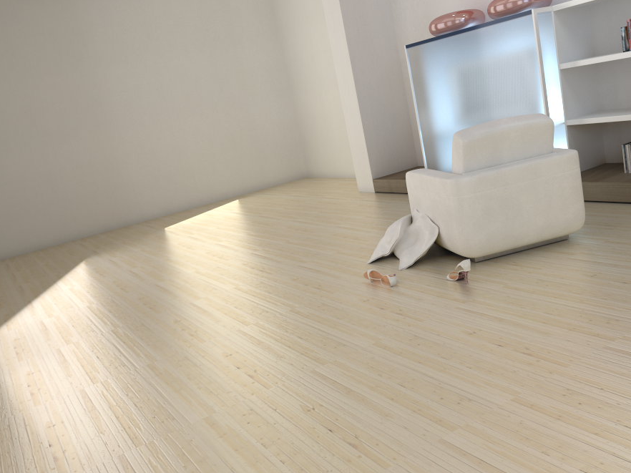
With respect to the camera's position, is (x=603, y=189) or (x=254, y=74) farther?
(x=254, y=74)

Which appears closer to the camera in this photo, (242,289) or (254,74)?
(242,289)

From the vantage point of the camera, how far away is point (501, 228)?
3930 mm

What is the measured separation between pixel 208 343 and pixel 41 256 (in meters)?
5.24

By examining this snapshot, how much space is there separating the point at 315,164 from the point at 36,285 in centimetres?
501

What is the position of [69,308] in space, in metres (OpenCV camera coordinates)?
(-1.95, 0.57, 5.08)

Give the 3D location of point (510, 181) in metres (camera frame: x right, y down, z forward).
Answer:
(1.20, -0.34, 3.88)

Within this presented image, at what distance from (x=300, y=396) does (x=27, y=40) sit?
746cm

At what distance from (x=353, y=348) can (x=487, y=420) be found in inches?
38.7

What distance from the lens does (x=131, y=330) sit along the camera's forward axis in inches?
164

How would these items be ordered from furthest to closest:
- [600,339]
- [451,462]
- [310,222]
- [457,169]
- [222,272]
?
[310,222] → [222,272] → [457,169] → [600,339] → [451,462]

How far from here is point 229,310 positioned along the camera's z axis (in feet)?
13.7

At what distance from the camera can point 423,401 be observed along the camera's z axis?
8.07 feet

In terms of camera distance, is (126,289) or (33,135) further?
(33,135)

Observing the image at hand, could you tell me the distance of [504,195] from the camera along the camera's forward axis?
12.8ft

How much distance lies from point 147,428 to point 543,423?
1.62 metres

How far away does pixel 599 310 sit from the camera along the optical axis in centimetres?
294

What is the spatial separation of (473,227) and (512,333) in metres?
1.12

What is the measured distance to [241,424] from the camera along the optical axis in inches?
102

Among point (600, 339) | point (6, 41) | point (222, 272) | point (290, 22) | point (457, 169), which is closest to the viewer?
point (600, 339)

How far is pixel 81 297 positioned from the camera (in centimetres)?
538

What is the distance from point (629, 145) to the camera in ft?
16.1

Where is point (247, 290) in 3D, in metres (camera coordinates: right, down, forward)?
(-0.48, 0.38, 4.54)
